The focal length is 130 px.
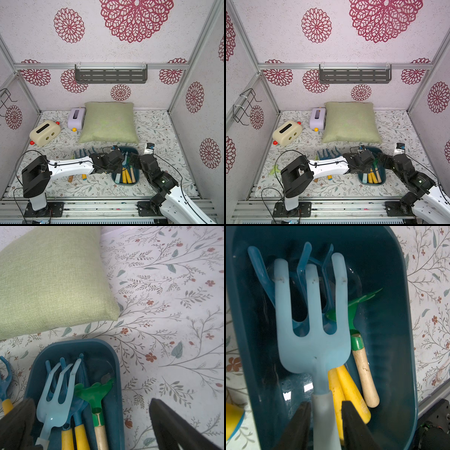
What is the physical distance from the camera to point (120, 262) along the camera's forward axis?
401 mm

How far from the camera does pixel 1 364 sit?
310 millimetres

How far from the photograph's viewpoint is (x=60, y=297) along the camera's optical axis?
22.9 cm

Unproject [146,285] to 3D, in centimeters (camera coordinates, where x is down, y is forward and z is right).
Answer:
(-12.7, 34.2, 8.5)

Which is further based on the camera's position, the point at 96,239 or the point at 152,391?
the point at 96,239

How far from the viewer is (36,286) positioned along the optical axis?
232mm

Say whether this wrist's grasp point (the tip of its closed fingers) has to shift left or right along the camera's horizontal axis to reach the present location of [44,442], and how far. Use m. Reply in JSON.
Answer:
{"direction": "left", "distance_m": 0.075}

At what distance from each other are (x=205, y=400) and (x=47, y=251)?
396 millimetres

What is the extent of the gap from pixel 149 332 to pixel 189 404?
133 millimetres

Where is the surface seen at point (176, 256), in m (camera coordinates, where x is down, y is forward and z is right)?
(-0.205, 0.367, 0.168)

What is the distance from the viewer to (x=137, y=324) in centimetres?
29.8

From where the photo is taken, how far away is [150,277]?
35.0 cm

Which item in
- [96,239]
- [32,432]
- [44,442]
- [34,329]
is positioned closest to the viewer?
[44,442]

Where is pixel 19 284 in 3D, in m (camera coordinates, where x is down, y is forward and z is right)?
(-0.108, 0.236, -0.198)

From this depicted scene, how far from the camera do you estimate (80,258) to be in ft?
0.841

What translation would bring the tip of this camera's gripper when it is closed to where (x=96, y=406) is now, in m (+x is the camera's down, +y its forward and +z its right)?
(0.062, 0.124, -0.012)

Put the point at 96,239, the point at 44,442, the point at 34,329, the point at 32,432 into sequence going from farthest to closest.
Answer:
the point at 96,239 → the point at 34,329 → the point at 32,432 → the point at 44,442

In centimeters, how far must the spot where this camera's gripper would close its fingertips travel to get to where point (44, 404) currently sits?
14.1

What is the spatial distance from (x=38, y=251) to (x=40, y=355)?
223mm

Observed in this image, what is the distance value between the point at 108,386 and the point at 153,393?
77 mm

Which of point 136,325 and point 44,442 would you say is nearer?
point 44,442

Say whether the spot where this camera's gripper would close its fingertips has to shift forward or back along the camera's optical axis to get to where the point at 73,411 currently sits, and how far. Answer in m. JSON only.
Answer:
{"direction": "forward", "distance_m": 0.115}

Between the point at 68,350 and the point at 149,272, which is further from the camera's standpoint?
the point at 149,272

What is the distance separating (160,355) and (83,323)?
165 millimetres

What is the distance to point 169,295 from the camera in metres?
0.316

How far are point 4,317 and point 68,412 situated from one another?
223 mm

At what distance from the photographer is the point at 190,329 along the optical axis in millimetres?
275
